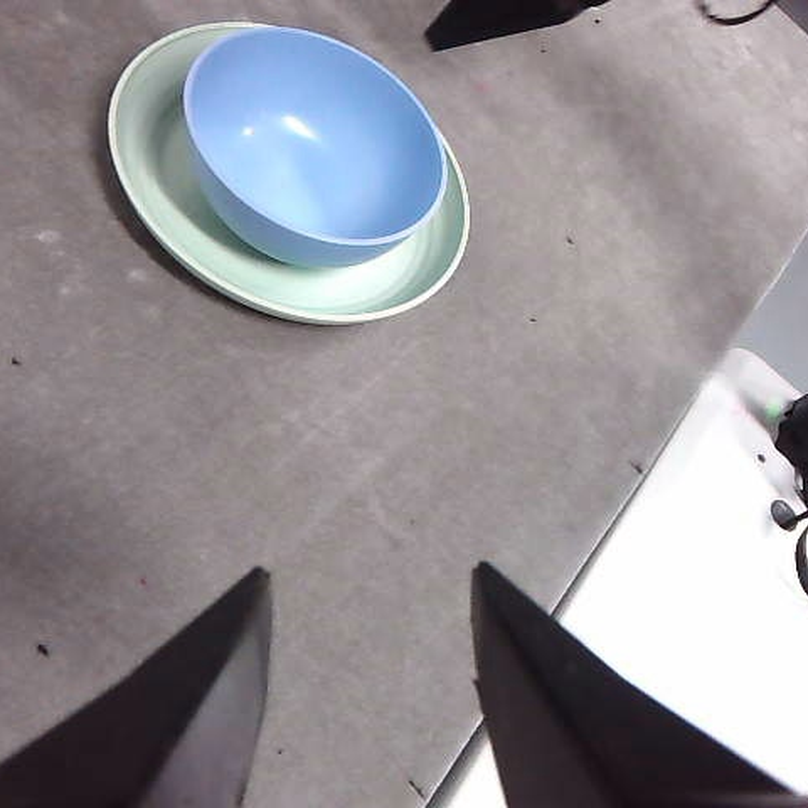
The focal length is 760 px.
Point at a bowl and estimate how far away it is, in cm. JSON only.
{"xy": [318, 155], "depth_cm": 44.8}
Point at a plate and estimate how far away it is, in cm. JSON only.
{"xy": [401, 278], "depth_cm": 43.0}
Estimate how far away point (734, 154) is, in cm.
63.8
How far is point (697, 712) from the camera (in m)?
0.383
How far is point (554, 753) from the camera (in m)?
0.082
